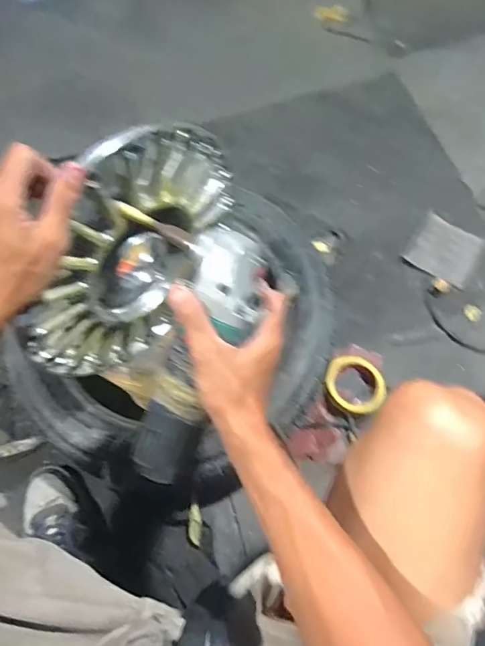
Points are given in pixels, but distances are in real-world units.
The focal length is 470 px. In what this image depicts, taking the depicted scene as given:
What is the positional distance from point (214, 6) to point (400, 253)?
1.081 meters

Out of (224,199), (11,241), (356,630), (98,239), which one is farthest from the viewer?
(224,199)

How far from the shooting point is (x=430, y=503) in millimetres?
362

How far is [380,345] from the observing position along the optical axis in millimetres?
867

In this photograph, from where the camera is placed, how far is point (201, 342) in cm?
38.0

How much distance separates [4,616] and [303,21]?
1.702m

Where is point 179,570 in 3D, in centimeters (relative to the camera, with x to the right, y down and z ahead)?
(-9.9, 38.6, 73.0)

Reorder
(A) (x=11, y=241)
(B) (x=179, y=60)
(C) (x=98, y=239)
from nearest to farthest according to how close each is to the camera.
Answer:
(A) (x=11, y=241)
(C) (x=98, y=239)
(B) (x=179, y=60)

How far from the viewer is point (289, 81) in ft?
5.148

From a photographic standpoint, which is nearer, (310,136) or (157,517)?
(157,517)

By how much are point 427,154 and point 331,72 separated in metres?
0.758

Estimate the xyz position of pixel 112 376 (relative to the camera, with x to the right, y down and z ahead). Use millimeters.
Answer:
(-173, 71, 626)

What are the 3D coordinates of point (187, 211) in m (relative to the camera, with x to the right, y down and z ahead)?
(-0.062, -0.126, 0.527)

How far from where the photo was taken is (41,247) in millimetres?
361

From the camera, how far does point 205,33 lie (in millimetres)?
1465

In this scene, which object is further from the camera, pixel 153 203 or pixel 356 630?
pixel 153 203

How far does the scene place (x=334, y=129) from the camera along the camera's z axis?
97.3 centimetres

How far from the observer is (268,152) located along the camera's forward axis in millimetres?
965

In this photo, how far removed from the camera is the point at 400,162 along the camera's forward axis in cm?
95.6

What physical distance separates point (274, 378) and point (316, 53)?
1.303m

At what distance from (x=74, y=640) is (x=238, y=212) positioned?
581mm

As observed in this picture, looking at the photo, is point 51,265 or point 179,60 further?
point 179,60

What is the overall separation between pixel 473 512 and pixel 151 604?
0.341 metres
